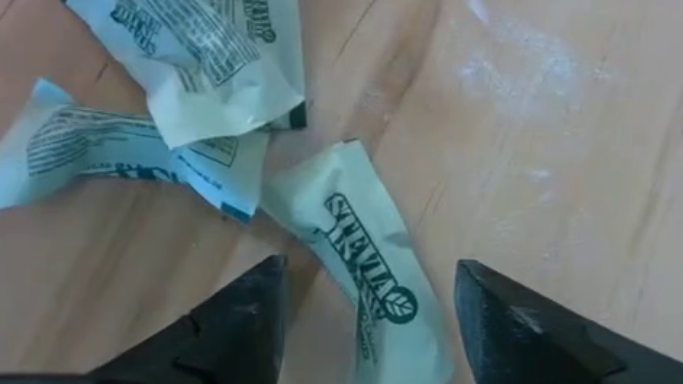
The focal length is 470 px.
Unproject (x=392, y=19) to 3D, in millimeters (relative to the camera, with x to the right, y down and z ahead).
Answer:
(13, -43, 119)

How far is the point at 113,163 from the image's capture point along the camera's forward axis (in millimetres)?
97

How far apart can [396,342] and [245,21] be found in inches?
3.07

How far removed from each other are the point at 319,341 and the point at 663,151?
11.0 cm

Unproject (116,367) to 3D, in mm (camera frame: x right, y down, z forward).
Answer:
(-29, 23, 59)

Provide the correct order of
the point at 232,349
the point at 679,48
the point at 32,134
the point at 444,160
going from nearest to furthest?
1. the point at 232,349
2. the point at 32,134
3. the point at 444,160
4. the point at 679,48

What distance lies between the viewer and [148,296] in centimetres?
9.9

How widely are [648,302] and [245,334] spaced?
11.2 cm

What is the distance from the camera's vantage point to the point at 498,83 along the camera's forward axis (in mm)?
124

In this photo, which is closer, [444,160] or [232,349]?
[232,349]

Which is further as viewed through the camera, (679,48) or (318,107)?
(679,48)

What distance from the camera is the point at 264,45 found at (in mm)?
103

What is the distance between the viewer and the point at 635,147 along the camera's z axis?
5.19 inches

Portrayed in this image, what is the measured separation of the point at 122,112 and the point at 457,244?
8.3 centimetres

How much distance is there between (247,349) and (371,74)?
2.81 inches

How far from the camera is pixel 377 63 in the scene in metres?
0.117

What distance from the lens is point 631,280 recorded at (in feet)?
0.414

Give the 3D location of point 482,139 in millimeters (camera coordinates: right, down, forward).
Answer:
(36, -13, 121)

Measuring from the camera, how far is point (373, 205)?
0.106m

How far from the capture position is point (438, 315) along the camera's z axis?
0.107 metres

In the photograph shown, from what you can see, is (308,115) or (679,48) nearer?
(308,115)

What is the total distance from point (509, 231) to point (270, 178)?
6.2cm

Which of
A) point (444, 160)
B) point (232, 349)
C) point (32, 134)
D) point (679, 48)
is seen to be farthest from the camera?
point (679, 48)
